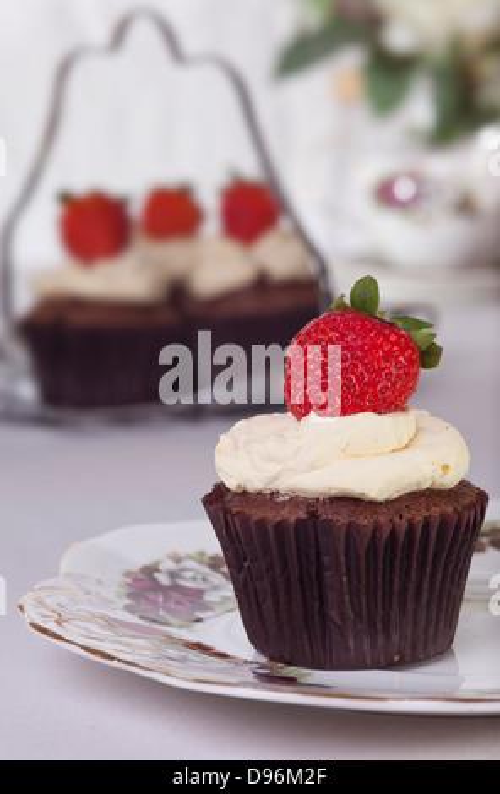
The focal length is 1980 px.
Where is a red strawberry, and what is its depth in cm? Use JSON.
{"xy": [360, 358], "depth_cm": 47.8}
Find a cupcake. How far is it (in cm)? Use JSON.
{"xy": [348, 500], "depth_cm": 48.1}
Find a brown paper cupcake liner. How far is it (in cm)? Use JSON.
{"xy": [348, 581], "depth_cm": 48.2}
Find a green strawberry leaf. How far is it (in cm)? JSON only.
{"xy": [402, 321], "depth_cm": 49.1}
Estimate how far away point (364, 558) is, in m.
0.478
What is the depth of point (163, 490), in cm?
66.8
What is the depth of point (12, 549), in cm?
59.1
